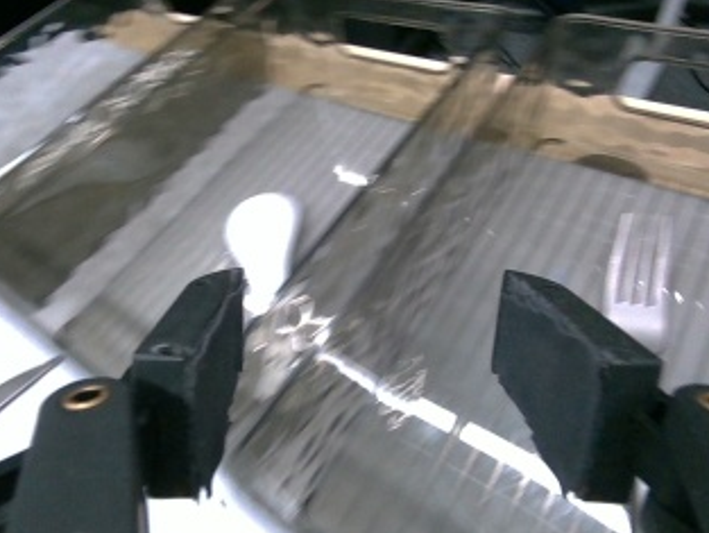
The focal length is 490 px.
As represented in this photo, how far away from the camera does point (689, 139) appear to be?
0.257 m

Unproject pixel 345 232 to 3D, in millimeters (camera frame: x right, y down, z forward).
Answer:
(-4, -13, 187)

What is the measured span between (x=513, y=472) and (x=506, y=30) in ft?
0.712

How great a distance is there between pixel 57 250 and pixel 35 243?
0.022 metres

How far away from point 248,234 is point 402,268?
0.106 meters

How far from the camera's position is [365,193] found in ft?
0.635

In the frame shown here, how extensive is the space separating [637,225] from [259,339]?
0.657 ft

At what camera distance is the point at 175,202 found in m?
0.320

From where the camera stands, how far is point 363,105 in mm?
350

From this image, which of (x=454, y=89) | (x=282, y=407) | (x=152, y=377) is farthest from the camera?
(x=454, y=89)

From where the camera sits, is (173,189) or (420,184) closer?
(420,184)

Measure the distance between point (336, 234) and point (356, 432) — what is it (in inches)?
3.49

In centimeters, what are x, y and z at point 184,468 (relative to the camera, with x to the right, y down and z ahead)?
(-2.5, 2.9, 6.9)

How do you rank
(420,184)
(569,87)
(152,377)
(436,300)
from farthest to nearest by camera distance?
(569,87) → (436,300) → (420,184) → (152,377)

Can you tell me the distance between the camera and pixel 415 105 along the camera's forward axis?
0.330 meters

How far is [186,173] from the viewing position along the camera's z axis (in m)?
0.334

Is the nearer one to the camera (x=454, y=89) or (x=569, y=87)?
(x=454, y=89)

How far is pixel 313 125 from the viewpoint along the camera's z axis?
348 mm

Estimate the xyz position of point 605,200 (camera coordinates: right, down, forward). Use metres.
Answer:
(0.132, -0.035, 0.268)

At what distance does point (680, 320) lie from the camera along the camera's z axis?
0.225m

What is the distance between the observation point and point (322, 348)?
0.170 metres

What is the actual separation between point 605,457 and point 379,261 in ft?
0.396

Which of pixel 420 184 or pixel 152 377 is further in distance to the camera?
pixel 420 184
